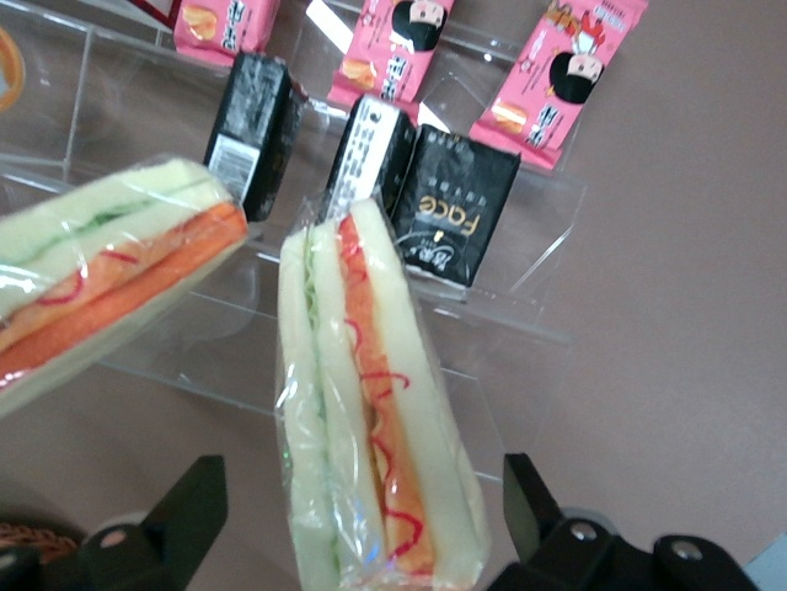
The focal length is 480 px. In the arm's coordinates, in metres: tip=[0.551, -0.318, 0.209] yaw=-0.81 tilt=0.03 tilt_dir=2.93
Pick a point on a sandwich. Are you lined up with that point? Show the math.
Sandwich: at (370, 420)
Spot straight below the gripper: (369, 459)
Error right in the picture: about 0.002 m
Error up in the picture: about 0.015 m
Picture right, in the arm's axes = (cos(yaw), sin(yaw)) = (cos(-0.81), sin(-0.81)) = (0.689, -0.724)
Picture up, in the arm's axes = (-sin(yaw), cos(yaw)) = (0.724, 0.689)
Move = error right * picture right + error up * picture up = 0.002 * (0.689, -0.724) + 0.015 * (0.724, 0.689) = (0.012, 0.009) m
Goal = tip + move = (0.551, -0.318) + (0.012, 0.009) = (0.563, -0.309) m
Distance to move = sqrt(0.012^2 + 0.009^2) = 0.015 m
Lined up (within 0.02 m)? 0.015 < 0.02, so yes
